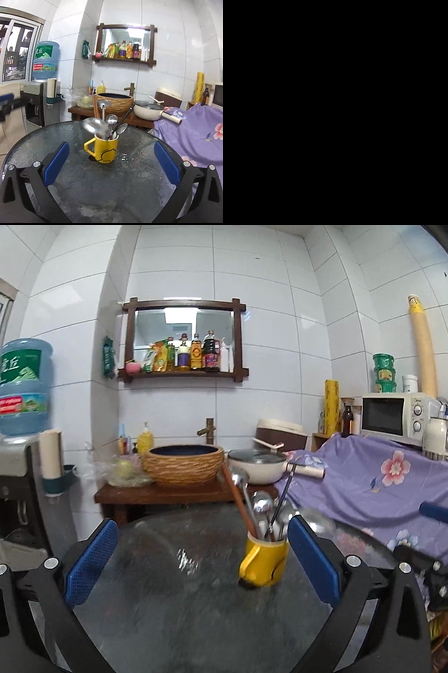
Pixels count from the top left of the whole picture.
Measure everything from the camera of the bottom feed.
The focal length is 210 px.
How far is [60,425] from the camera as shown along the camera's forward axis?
2.353 ft

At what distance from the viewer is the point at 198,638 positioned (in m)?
0.216

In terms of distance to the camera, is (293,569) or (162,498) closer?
(293,569)

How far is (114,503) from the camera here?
2.544 feet

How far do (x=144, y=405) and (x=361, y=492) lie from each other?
1.222m

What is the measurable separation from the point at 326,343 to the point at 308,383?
0.394 metres

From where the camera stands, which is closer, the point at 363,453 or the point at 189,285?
the point at 363,453

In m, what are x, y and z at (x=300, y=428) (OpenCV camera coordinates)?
(0.450, -0.121, 1.181)

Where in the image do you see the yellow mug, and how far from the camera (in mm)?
(264, 561), 329 mm

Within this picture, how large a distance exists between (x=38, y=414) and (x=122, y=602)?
744mm

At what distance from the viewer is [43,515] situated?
53.5 centimetres

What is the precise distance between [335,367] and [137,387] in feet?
4.535

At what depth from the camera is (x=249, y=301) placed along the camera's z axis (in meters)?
1.186

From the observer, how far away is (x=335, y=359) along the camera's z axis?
1.324 meters

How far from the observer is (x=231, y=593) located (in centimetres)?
32.2

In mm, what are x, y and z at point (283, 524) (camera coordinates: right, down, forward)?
(120, 147, 384)

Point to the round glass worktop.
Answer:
(169, 587)

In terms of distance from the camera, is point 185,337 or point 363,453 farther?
point 185,337

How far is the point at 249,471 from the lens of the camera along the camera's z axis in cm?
88.8
